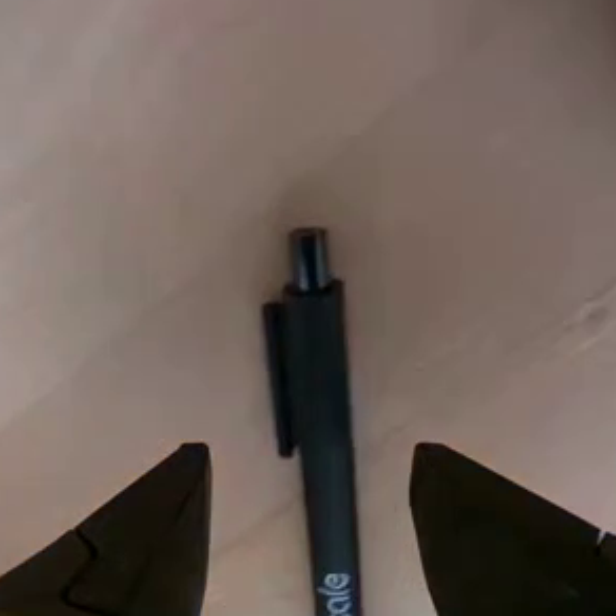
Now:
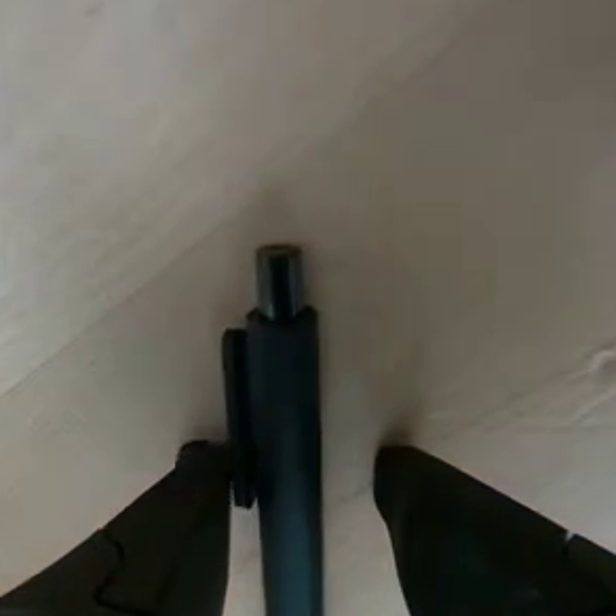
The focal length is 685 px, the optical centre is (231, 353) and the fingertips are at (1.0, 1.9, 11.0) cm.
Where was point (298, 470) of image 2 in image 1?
[332, 424]
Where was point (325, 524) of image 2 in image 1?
[358, 471]
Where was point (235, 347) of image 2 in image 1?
[273, 317]
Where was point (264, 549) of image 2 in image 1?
[306, 491]
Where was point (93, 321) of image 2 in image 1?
[148, 306]
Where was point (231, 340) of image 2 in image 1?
[269, 312]
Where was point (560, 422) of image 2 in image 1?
[557, 364]
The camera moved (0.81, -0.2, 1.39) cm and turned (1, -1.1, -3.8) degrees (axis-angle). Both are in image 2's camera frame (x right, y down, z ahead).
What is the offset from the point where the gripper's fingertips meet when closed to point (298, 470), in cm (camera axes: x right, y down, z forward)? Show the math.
Same point in image 1: (332, 424)
Lens distortion: small
Without the rotation = (332, 424) rotated by (-1, 1.1, 3.8) degrees = (340, 443)
Disparity in x = 340 − 298 = 42 px
Pixels from centre = 340 − 231 = 109 px
Depth = (focal length × move right − pixels from centre × move ahead) / disparity = (685 × 0.81 − 109 × 1.39) / 42 = (554.85 − 151.51) / 42 = 403.34 / 42 = 9.6 cm
Right of the camera = (x − centre x) × depth / focal length = (298 − 231) × 9.6 / 685 = 0.9 cm
Down from the camera = (y − centre y) × depth / focal length = (470 − 353) × 9.6 / 685 = 1.6 cm
Offset = (right, down, depth) − fingertips = (0.9, 1.6, 9.6) − (1.0, 1.9, 11.0) = (-0.1, -0.3, -1.4) cm
If I closed now, would that point be between the fingertips? yes
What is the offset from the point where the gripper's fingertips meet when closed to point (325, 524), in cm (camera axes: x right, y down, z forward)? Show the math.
Same point in image 1: (358, 471)
Lens distortion: small
Without the rotation = (358, 471) rotated by (-1, 1.1, 3.8) degrees = (364, 492)
Disparity in x = 364 − 325 = 39 px
Pixels from centre = 364 − 231 = 133 px
Depth = (focal length × move right − pixels from centre × move ahead) / disparity = (685 × 0.81 − 133 × 1.39) / 39 = (554.85 − 184.87) / 39 = 369.98 / 39 = 9.5 cm
Right of the camera = (x − centre x) × depth / focal length = (325 − 231) × 9.5 / 685 = 1.3 cm
Down from the camera = (y − centre y) × depth / focal length = (524 − 353) × 9.5 / 685 = 2.4 cm
Offset = (right, down, depth) − fingertips = (1.3, 2.4, 9.5) − (1.0, 1.9, 11.0) = (0.3, 0.5, -1.5) cm
If I closed now, would that point be between the fingertips? yes
